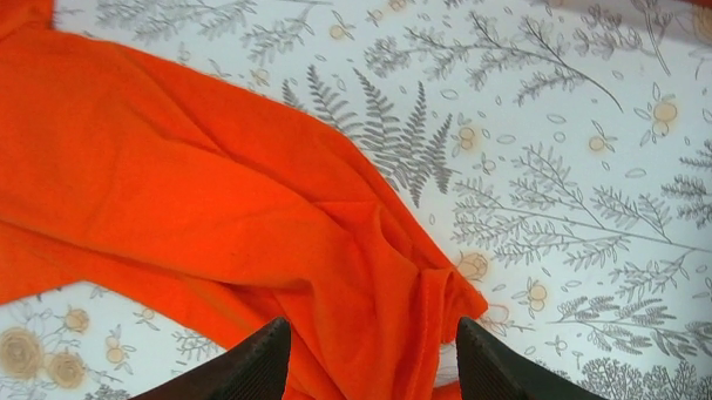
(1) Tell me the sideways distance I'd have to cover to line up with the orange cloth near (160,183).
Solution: 14 cm left
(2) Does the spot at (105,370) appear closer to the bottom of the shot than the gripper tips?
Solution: yes
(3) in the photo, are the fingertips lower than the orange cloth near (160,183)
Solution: yes
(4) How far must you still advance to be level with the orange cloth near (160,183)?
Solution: 15 cm
